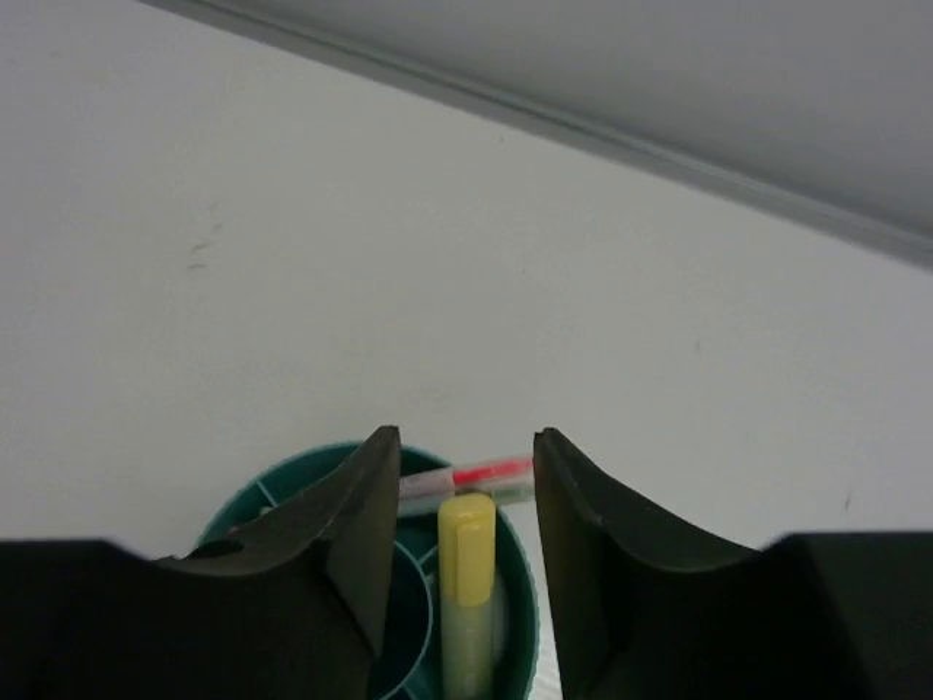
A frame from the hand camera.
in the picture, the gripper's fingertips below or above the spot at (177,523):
Above.
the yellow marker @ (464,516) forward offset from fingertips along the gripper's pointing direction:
2.2 centimeters.
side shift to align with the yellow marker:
Left: 0.2 centimeters.
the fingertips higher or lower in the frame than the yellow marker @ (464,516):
Higher.
